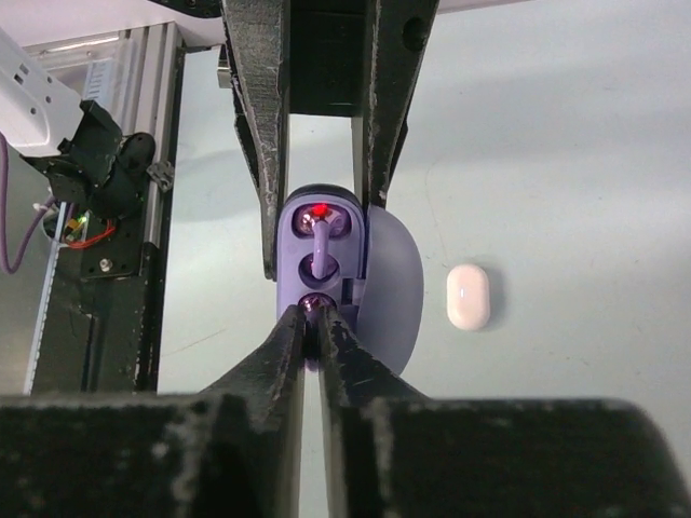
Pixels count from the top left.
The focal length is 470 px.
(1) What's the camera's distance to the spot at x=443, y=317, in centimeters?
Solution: 47cm
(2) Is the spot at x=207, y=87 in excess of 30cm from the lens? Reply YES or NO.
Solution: YES
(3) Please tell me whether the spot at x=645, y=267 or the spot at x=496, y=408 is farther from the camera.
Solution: the spot at x=645, y=267
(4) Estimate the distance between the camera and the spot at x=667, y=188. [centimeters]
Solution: 51cm
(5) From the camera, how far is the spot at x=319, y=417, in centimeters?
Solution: 44cm
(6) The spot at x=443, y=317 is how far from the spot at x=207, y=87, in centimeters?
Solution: 44cm
